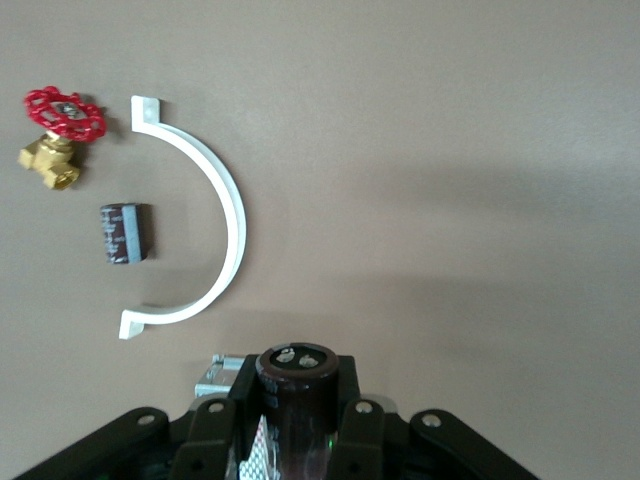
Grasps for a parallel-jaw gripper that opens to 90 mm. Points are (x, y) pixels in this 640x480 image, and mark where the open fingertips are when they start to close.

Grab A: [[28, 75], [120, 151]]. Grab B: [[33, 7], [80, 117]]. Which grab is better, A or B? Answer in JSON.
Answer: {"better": "A", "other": "finger_hits_object"}

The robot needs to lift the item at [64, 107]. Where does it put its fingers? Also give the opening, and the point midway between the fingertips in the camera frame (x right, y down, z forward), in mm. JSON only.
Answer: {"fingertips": [[53, 61], [92, 166]], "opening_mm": 78, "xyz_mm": [-189, -98, 291]}

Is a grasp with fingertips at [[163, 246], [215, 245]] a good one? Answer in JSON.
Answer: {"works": false, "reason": "misses"}

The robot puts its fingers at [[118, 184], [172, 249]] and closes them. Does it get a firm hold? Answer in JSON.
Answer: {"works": false, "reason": "slips"}

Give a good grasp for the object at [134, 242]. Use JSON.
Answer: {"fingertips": [[95, 231], [171, 230]]}

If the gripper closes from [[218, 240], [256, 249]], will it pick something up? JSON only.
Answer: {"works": true}

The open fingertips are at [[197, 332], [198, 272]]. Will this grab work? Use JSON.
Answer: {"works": true}

